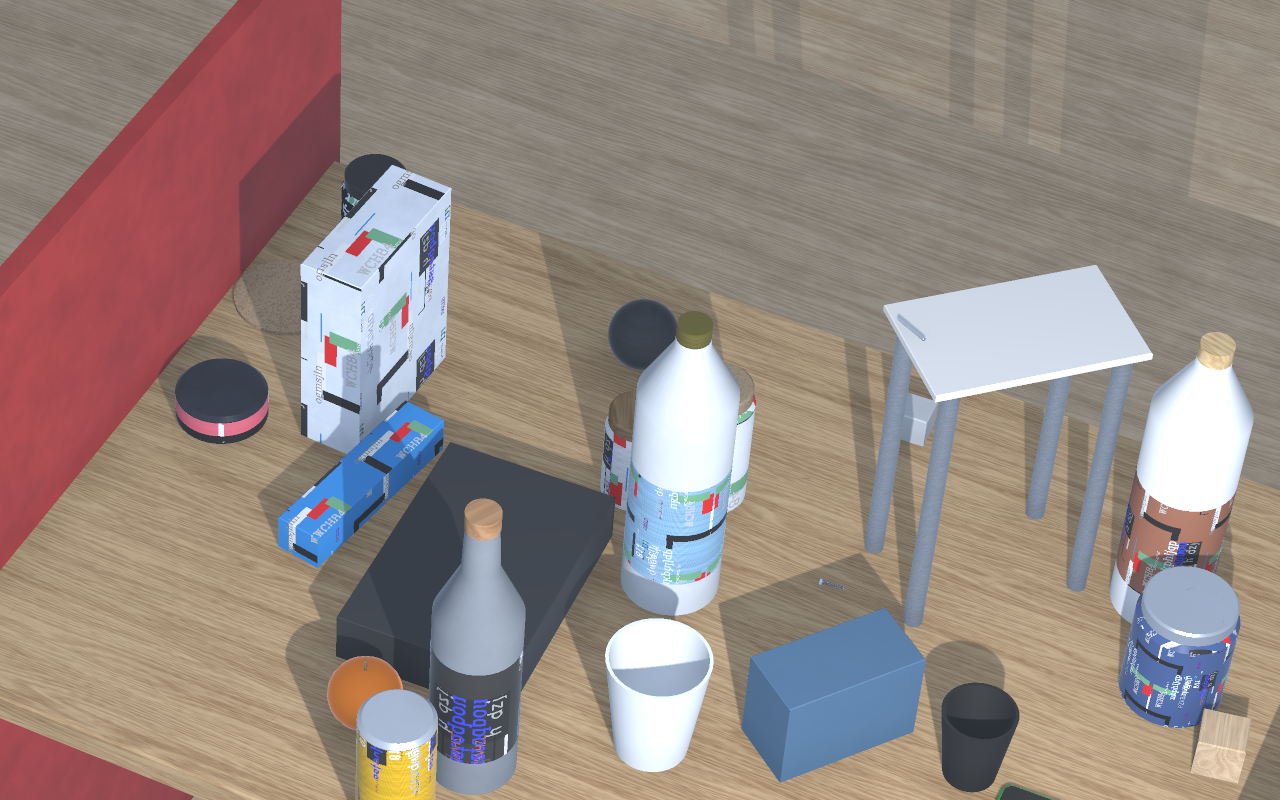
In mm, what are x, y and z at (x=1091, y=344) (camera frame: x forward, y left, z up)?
(3094, -380, 47)

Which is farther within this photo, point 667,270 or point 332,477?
point 667,270

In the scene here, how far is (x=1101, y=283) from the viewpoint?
3.151 m

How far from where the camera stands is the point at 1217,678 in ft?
10.310

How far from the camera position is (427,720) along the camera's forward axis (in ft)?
9.749

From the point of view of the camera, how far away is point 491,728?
3.022 m

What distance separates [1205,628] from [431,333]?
0.777 meters

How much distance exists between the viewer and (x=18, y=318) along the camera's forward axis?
308.7cm

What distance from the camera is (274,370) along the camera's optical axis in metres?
3.429

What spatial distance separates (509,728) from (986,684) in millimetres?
406

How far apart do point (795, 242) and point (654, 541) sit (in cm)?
145.6

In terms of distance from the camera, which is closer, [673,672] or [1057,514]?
[673,672]

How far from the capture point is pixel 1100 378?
4.444 metres

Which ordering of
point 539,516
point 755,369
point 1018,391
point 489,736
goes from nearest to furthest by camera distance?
point 489,736
point 539,516
point 755,369
point 1018,391

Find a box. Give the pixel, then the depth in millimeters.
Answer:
(832,694), 3057 millimeters

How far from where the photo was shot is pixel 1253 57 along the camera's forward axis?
491.5 cm

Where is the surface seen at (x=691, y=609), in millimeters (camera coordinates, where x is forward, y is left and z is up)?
(3238, -45, -185)

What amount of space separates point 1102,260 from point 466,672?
182.4 cm
